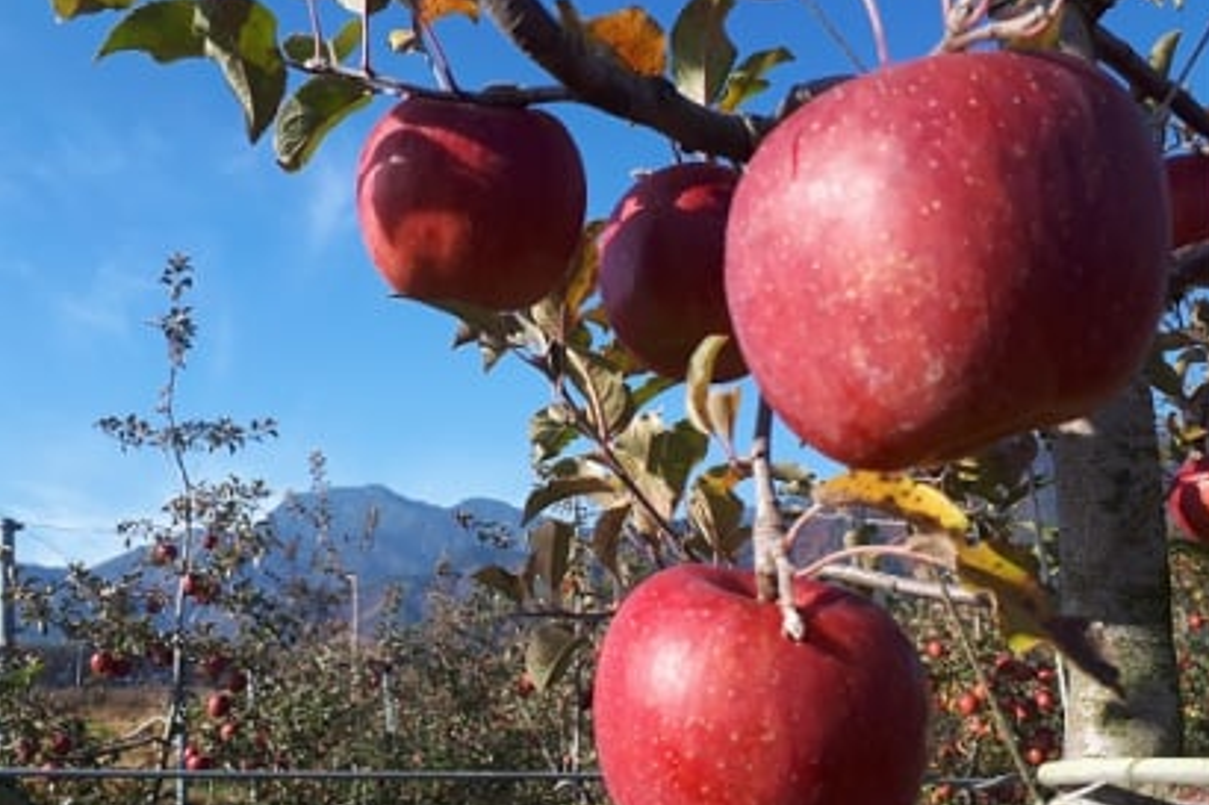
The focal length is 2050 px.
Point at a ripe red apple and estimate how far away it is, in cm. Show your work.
Position in the image: (950, 258)
Endpoints: (750, 358), (1151, 145)
Apparent size = √((1151 − 750)² + (358 − 145)²) = 454 px
True size ≈ 9.3 cm
Depth = focal length × true size / apparent size = 2050 × 9.3 / 454 = 42.0 cm
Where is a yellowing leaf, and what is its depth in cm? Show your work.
Position in the image: (1030, 608)
Endpoints: (959, 544), (1119, 688)
Apparent size = √((1119 − 959)² + (688 − 544)²) = 215 px
True size ≈ 4.9 cm
Depth = focal length × true size / apparent size = 2050 × 4.9 / 215 = 46.7 cm
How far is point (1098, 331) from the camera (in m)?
0.414
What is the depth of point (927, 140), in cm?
41.8
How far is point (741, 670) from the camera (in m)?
0.486
